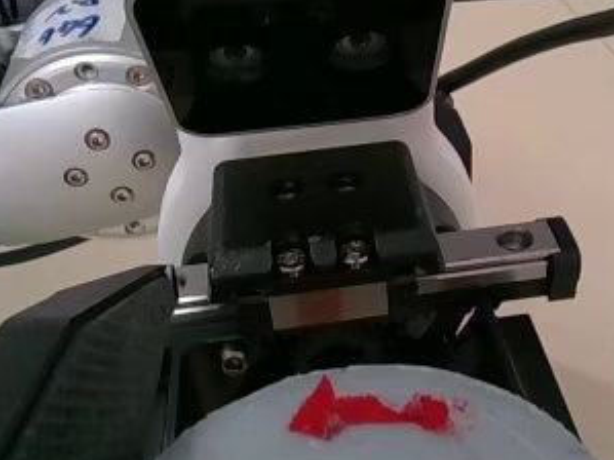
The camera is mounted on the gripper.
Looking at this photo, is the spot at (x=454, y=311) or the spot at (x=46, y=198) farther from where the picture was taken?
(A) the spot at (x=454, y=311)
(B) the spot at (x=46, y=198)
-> B
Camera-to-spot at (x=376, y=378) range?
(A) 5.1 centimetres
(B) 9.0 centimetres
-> B
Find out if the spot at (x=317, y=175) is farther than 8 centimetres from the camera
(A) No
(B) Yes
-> B
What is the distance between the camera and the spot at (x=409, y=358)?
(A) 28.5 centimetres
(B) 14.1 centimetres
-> B
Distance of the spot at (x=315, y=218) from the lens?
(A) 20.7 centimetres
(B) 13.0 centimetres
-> B
